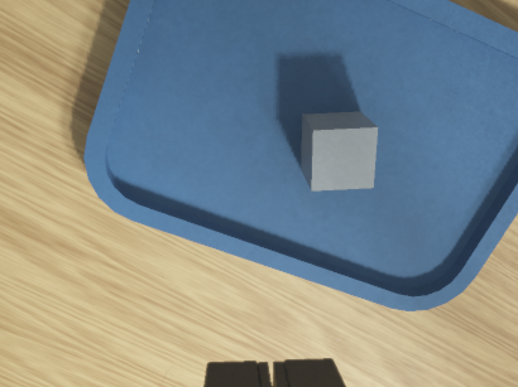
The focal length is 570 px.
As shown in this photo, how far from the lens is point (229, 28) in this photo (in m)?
0.21

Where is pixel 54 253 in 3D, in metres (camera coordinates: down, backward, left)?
(0.027, -0.245, 0.090)

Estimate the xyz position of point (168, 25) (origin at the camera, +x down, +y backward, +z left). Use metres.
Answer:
(-0.062, -0.212, 0.034)

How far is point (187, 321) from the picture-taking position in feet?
0.87

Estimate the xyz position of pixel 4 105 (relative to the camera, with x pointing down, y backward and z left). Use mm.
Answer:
(-35, -219, 100)

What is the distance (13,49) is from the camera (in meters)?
0.21

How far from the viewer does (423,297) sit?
26.0 centimetres

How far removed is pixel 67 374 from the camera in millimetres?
270

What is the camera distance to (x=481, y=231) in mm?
254

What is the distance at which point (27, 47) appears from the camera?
212 mm

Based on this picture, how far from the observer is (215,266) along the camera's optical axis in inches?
10.06

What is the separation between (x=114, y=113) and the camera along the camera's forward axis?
0.704 ft
